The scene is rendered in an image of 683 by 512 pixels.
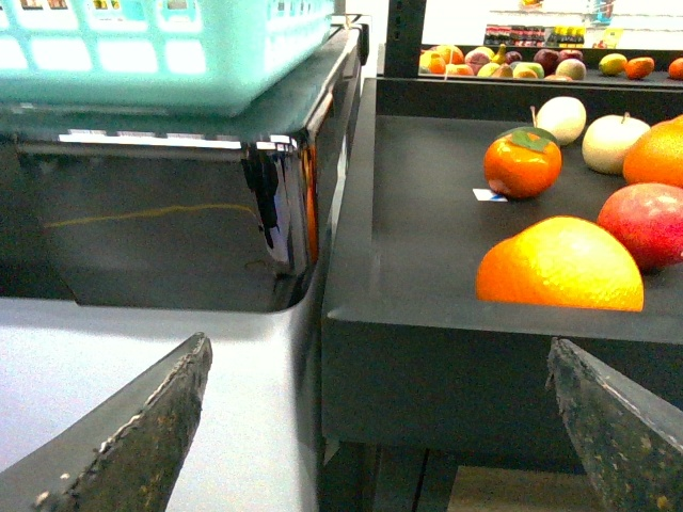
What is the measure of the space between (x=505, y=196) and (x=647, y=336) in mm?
346

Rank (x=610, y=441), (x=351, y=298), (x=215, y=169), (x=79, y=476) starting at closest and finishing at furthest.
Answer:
1. (x=79, y=476)
2. (x=610, y=441)
3. (x=215, y=169)
4. (x=351, y=298)

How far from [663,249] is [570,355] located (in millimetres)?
292

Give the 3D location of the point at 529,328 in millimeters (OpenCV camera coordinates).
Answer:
(78, 28, 175)

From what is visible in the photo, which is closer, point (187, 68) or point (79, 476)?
point (79, 476)

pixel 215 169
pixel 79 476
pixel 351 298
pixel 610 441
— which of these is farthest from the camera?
pixel 351 298

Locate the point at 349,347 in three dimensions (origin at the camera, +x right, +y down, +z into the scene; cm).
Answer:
(0.4, 3.6, 18.0)

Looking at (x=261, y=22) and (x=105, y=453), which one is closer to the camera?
(x=105, y=453)

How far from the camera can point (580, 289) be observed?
20.9cm

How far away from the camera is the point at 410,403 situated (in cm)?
19.2

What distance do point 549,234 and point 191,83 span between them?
7.53 inches

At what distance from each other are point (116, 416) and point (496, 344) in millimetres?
146

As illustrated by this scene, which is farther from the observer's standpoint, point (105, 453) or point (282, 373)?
point (282, 373)

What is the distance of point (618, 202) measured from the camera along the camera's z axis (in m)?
0.344

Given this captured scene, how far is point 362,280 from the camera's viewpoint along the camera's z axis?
196 mm

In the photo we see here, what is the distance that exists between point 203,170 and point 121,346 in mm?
101

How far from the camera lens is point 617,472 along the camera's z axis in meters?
0.079

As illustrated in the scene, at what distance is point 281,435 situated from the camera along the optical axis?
216 mm

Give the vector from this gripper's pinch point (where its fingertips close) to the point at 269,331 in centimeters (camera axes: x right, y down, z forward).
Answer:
(-4.0, 0.9, 8.5)

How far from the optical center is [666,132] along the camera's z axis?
1.474 ft

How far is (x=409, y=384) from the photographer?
18.7 centimetres

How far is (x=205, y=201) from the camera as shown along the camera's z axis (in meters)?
0.151

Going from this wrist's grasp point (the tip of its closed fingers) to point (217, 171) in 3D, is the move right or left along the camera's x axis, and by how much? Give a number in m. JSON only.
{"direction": "left", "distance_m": 0.051}

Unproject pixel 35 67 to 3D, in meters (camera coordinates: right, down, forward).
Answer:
(-0.115, -0.073, 0.159)

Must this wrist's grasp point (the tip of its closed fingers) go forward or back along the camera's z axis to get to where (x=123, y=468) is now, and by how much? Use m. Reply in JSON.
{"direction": "back", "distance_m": 0.034}

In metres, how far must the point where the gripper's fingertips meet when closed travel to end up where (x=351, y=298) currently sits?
0.082

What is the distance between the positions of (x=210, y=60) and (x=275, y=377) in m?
0.135
